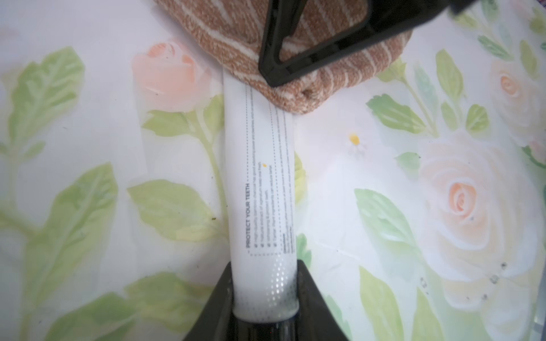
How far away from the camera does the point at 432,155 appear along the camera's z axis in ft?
0.482

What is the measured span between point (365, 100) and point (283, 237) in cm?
11.7

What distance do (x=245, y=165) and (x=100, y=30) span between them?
0.371 ft

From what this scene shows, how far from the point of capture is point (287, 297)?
3.04 inches

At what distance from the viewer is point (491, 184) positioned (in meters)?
0.153

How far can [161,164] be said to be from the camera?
101 millimetres

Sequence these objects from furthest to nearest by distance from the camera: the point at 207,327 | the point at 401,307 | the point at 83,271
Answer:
the point at 401,307
the point at 83,271
the point at 207,327

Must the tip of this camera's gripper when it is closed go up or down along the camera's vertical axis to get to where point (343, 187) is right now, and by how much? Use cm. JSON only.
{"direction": "up", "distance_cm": 3.7}

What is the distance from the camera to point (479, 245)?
0.446ft

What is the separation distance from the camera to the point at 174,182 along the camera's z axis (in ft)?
0.330

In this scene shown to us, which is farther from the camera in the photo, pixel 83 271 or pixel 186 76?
pixel 186 76

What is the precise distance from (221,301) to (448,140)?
19.5 cm

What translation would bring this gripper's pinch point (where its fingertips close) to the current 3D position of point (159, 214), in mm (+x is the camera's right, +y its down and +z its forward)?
(-55, -28, 0)

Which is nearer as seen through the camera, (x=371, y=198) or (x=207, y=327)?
(x=207, y=327)

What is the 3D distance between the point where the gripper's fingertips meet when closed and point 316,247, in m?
0.032

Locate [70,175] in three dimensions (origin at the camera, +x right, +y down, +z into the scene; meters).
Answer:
(-0.095, 0.004, 0.091)

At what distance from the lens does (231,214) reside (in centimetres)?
9.5

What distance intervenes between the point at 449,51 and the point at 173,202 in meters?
0.269

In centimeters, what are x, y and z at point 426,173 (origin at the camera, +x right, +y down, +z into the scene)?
(11.7, 0.5, 14.1)

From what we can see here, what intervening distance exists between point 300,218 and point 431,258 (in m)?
0.094

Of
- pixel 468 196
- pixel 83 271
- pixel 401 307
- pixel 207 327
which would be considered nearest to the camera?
pixel 207 327

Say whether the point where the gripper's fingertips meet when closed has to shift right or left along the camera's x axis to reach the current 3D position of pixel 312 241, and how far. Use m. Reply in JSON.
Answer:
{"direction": "right", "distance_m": 0.025}

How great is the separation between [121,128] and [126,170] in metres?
0.022

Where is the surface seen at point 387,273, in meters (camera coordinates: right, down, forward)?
(0.072, 0.061, 0.116)

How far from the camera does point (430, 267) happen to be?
0.123 m

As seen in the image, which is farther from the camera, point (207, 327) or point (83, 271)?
point (83, 271)

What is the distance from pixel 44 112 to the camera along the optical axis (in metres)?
0.095
